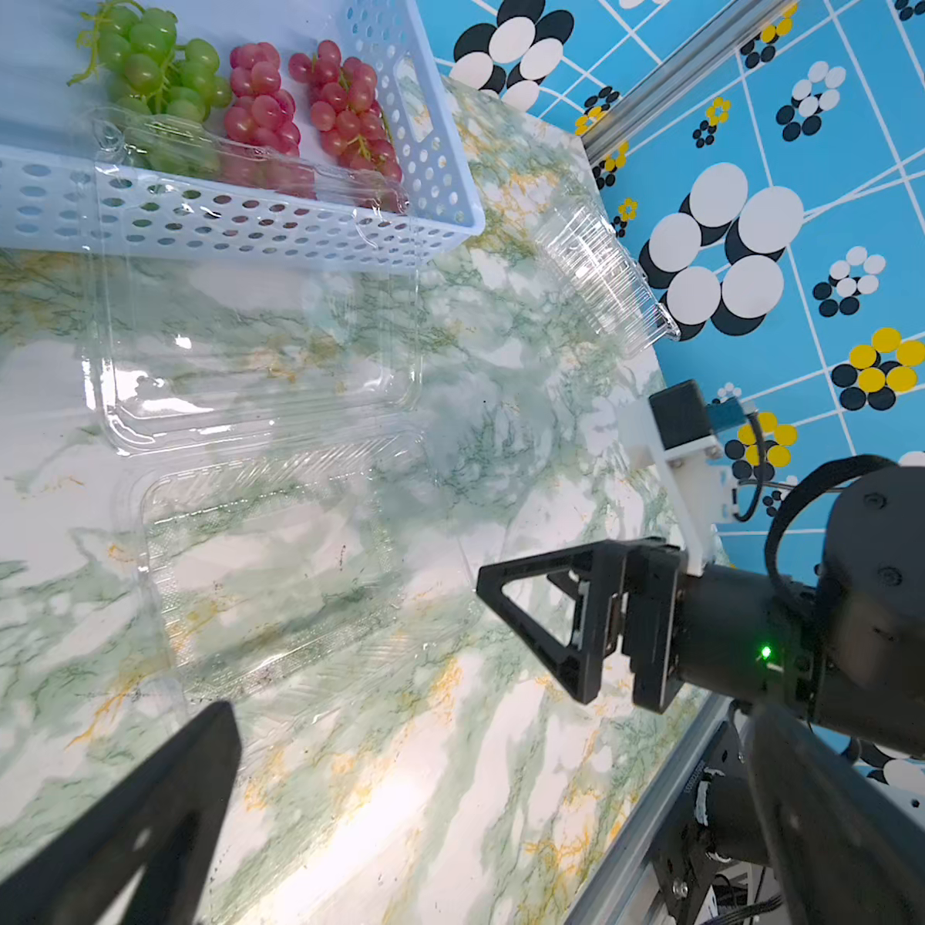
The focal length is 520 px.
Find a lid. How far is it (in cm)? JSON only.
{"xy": [250, 348], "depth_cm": 33.0}
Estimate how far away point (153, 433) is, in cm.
27.9
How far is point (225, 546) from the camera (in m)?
0.289
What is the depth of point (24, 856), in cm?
20.8
